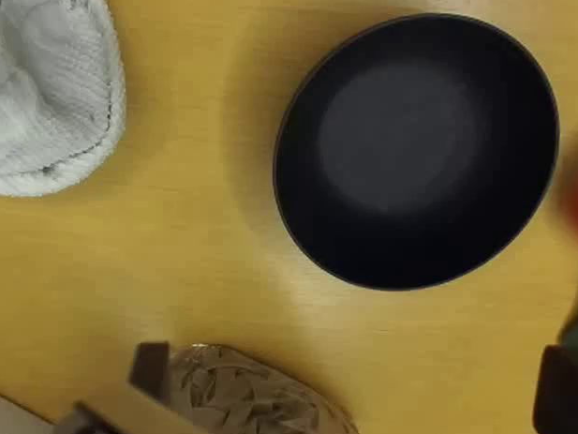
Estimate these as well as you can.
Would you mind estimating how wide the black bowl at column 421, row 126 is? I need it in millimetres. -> about 167 mm
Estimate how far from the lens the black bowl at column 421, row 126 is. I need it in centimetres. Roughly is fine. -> about 46 cm
